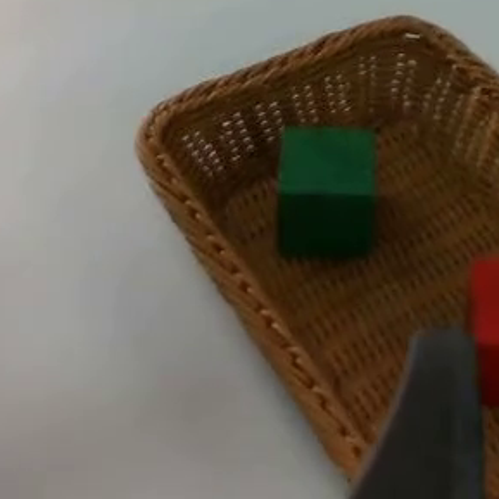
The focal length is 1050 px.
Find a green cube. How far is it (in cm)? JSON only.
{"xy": [327, 166], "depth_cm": 53.5}
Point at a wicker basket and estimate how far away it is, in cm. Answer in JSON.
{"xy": [479, 178], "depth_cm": 59.3}
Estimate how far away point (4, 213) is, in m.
0.582
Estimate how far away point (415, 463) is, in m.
0.086
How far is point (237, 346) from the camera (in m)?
0.526
